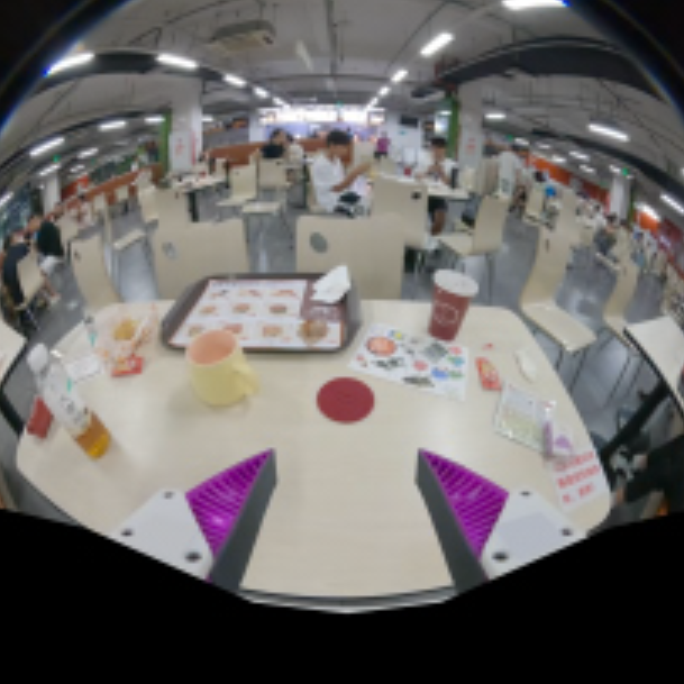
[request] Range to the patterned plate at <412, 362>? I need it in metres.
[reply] It's 0.530 metres away.
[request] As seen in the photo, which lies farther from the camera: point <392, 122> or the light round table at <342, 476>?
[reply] It would be point <392, 122>.
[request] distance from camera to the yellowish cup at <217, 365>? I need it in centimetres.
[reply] I'd say 38.6 centimetres.
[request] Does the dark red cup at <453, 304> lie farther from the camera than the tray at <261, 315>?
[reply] nope
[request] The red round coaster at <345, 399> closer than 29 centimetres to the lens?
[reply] nope
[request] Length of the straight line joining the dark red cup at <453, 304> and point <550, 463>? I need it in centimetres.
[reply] Roughly 33.8 centimetres in a straight line.
